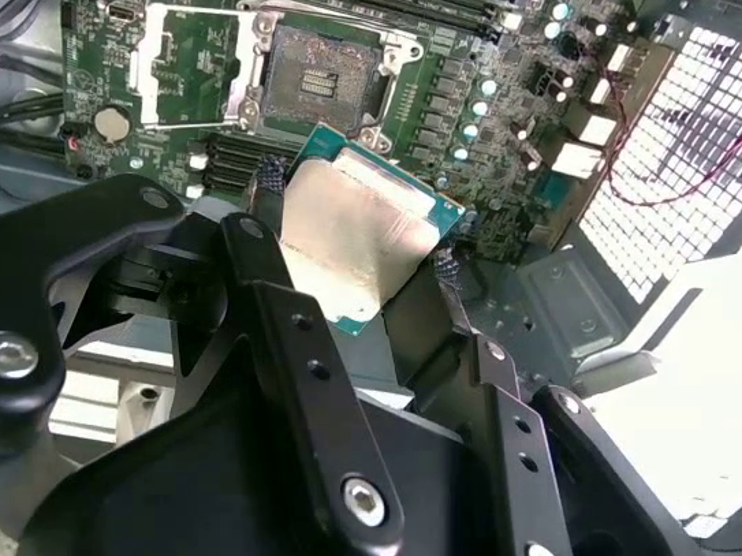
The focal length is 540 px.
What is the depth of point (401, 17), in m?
0.28
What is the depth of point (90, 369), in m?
0.23
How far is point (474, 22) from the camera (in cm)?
28.3
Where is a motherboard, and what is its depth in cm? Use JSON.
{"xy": [446, 58], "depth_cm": 29.4}
